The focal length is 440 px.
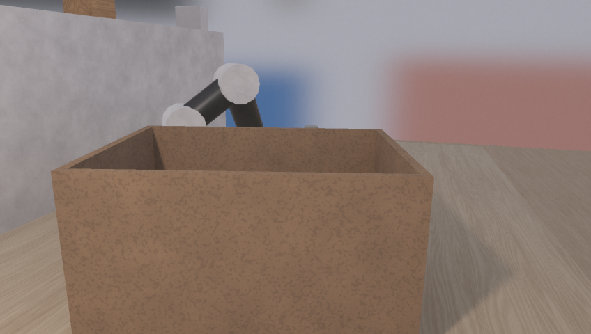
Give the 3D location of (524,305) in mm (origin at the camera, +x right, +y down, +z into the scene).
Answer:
(326, 197, 620)

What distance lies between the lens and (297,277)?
1.585ft

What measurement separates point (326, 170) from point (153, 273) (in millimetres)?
358

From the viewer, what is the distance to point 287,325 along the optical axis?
49.9 cm

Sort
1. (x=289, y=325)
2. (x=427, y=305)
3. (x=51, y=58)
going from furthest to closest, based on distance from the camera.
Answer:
(x=51, y=58)
(x=427, y=305)
(x=289, y=325)

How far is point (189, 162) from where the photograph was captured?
2.458 feet

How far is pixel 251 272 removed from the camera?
48.2 cm

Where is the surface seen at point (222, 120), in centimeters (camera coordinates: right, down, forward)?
(-32.2, -20.5, 192.7)

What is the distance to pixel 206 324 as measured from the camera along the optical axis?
1.638 feet

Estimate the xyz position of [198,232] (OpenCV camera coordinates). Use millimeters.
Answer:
(-105, 71, 471)

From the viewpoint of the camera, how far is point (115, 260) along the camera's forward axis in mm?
480

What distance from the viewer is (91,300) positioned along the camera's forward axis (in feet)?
1.62

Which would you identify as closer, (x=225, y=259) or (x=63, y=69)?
(x=225, y=259)

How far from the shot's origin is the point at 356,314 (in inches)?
19.46

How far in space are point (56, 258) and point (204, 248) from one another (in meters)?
0.41

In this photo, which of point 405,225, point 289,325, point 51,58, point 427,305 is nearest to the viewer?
point 405,225

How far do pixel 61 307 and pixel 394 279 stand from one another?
1.484ft

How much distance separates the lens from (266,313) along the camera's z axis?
0.49m

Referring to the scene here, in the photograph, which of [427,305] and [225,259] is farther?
[427,305]

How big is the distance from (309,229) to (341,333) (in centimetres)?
13.3

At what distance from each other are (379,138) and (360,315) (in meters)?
0.30

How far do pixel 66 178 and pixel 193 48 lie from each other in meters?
1.25

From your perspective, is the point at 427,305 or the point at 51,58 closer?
the point at 427,305
